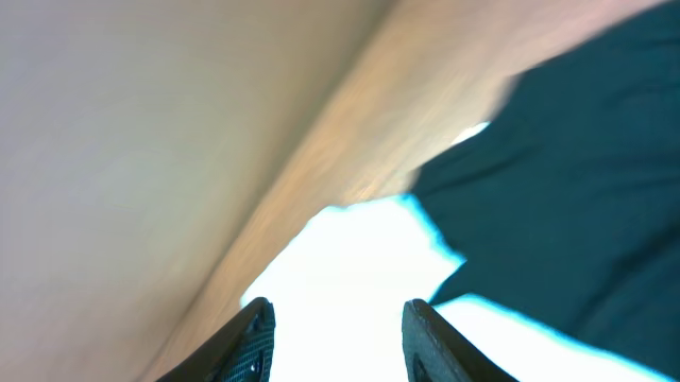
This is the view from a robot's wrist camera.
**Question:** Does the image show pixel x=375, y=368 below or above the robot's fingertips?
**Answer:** below

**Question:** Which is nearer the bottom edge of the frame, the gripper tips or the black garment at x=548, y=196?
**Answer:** the gripper tips

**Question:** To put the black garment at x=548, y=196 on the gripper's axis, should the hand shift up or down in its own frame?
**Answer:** down

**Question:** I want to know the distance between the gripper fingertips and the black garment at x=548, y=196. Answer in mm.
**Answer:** 349 millimetres

